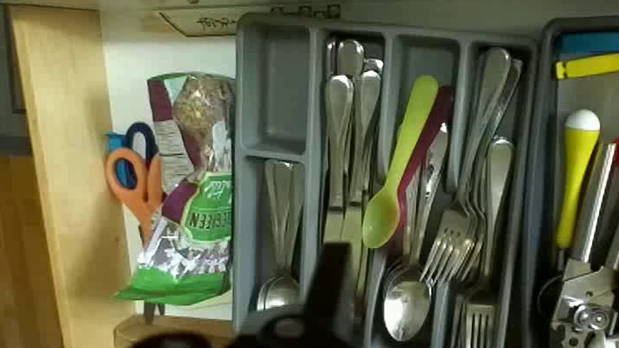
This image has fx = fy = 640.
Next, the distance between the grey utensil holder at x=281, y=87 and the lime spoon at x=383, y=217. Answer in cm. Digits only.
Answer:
15.1
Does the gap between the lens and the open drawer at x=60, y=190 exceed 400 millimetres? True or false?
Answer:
True
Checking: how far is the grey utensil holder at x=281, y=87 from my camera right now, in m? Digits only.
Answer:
0.594
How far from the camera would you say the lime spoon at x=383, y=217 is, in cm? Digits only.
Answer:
56.2
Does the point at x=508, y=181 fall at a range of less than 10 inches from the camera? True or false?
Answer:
False
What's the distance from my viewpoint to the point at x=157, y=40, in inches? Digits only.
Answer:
25.5
